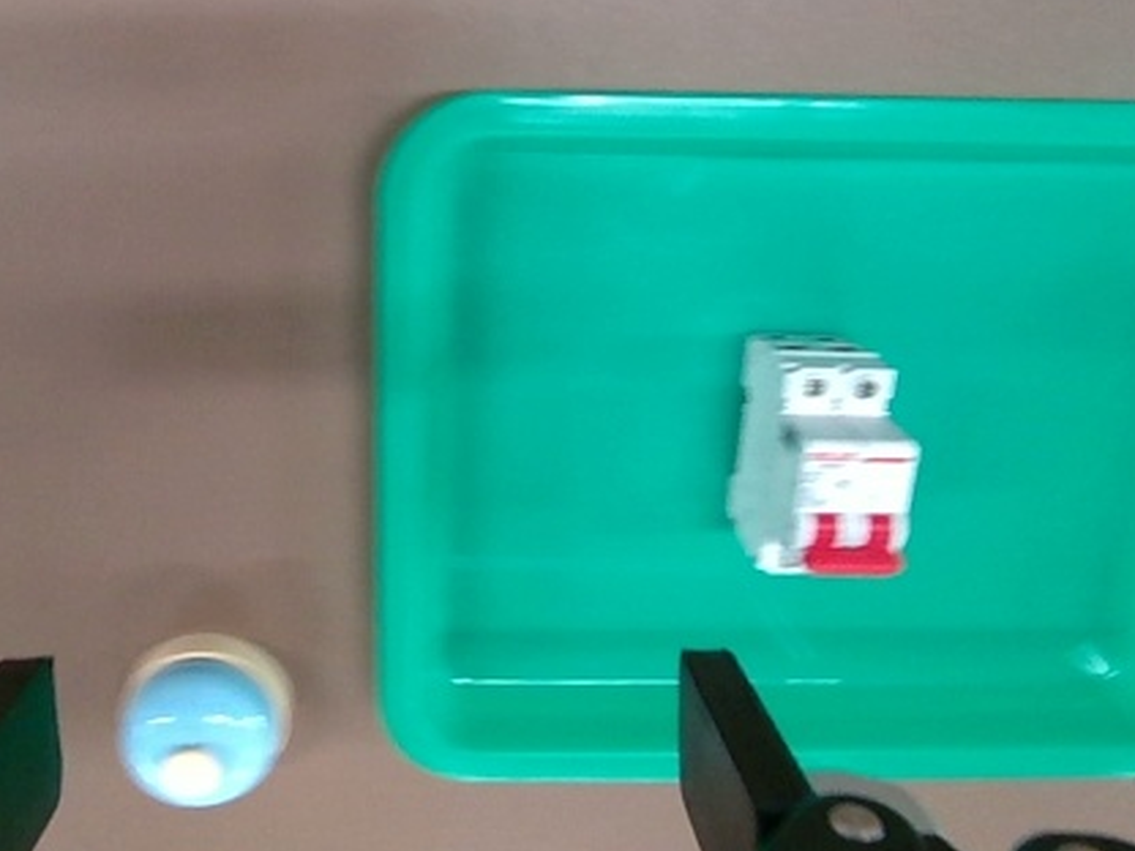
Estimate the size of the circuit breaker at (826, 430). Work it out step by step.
Real size ~ 7.9 cm
Endpoints: (817, 577), (832, 343)
Size in pixels = sqrt((832 - 817)**2 + (577 - 343)**2) = 234 px
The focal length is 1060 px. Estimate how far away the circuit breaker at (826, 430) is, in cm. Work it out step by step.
Distance = focal length * real size / size in pixels = 1060 * 7.9 / 234 = 35.8 cm
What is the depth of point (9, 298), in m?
0.378
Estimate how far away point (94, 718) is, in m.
0.429
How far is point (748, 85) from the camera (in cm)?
36.4
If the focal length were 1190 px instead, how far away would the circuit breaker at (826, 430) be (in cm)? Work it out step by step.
Distance = focal length * real size / size in pixels = 1190 * 7.9 / 234 = 40.2 cm
